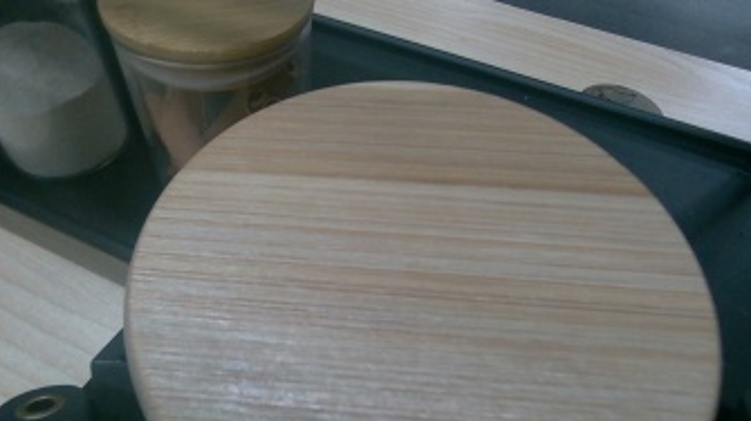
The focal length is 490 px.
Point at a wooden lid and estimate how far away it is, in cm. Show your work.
Location: (175, 30)
Opposite edges: (110, 31), (297, 31)
Size in pixels = 297 - 110 = 187 px
True size ≈ 5.4 cm
Distance = focal length · true size / size in pixels = 490 · 5.4 / 187 = 14.1 cm
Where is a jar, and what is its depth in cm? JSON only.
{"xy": [211, 54], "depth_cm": 13.8}
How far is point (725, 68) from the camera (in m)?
0.32
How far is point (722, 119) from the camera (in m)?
0.29
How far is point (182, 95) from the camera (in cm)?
15.1
